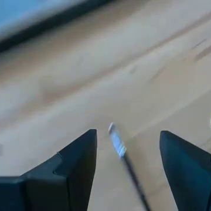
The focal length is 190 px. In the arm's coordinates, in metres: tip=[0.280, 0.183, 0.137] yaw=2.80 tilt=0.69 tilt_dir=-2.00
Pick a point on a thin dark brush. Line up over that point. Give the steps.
Thin dark brush: pixel (125, 158)
Going straight down, the gripper lands at: (116, 158)
Gap right in the picture ≈ 0.011 m
Gap up in the picture ≈ 0.000 m
Picture right, in the arm's axes = (cos(yaw), sin(yaw)) = (cos(2.80), sin(2.80)) = (-0.942, 0.335)
Picture up, in the arm's axes = (-sin(yaw), cos(yaw)) = (-0.335, -0.942)
Move = gap right * picture right + gap up * picture up = 0.011 * (-0.942, 0.335) + 0.000 * (-0.335, -0.942) = (-0.010, 0.004) m
New position = tip + move = (0.280, 0.183) + (-0.010, 0.004) = (0.270, 0.187) m
Length of the move = sqrt((-0.010)^2 + 0.004^2) = 0.011 m
Lined up to begin with (within 0.02 m)? 0.011 < 0.02, so yes
